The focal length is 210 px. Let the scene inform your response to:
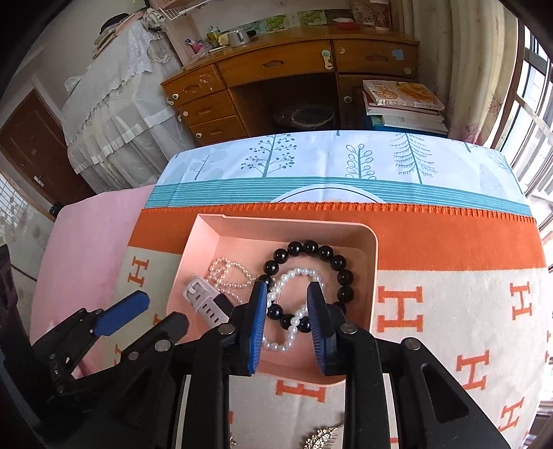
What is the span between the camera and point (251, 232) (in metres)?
0.22

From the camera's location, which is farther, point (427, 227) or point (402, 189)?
point (402, 189)

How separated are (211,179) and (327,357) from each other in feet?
1.02

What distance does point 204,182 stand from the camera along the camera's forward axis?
0.31 meters

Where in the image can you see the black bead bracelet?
[311, 249]

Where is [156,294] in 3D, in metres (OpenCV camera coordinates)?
(-0.174, 0.076, 0.239)

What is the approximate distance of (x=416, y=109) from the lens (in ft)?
1.53

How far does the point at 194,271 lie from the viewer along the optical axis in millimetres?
207

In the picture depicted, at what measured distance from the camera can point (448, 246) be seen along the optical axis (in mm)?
178

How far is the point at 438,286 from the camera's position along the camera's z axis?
0.17 meters

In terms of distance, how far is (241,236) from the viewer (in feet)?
0.77

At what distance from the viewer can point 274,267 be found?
20.2 cm

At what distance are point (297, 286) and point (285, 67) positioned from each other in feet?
2.85

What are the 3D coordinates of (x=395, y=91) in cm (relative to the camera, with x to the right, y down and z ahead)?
(35.1, -47.1, 49.0)

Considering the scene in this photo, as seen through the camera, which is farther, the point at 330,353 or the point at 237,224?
the point at 237,224

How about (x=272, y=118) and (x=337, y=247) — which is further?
(x=272, y=118)

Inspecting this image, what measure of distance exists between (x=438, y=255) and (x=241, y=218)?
0.20 metres

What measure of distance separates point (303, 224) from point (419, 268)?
12.4 centimetres
